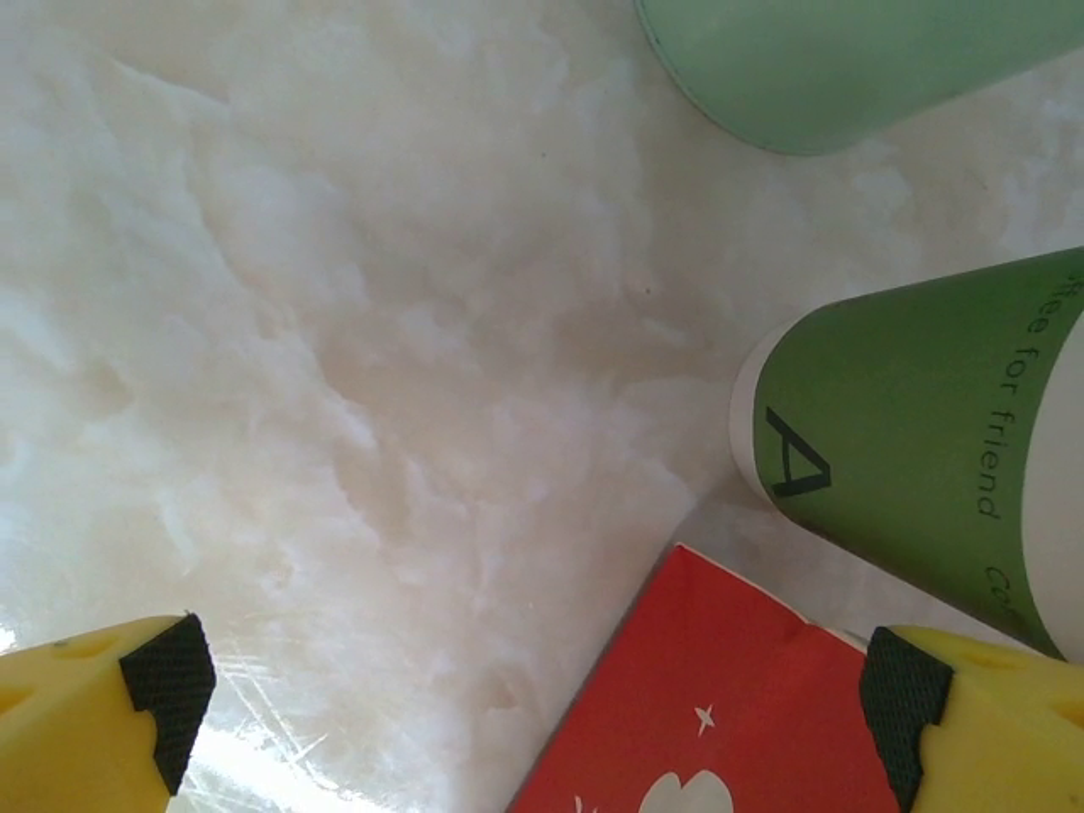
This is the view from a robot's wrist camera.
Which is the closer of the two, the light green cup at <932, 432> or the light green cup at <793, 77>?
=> the light green cup at <932, 432>
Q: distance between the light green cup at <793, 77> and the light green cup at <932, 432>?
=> about 3.5 inches
